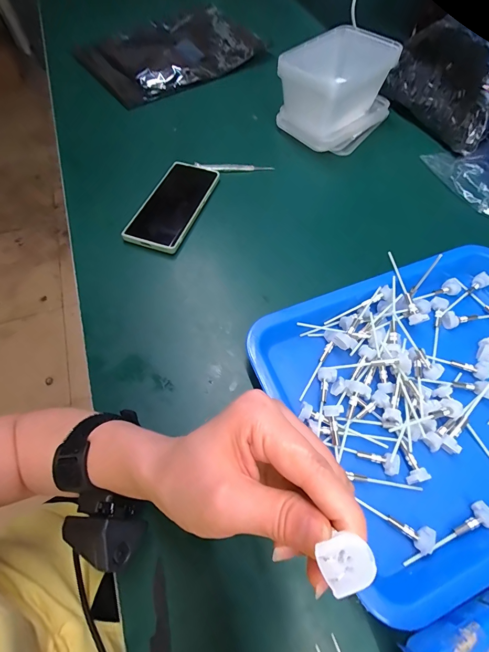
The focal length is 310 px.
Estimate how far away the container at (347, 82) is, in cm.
49.8
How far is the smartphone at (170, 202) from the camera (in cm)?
42.4
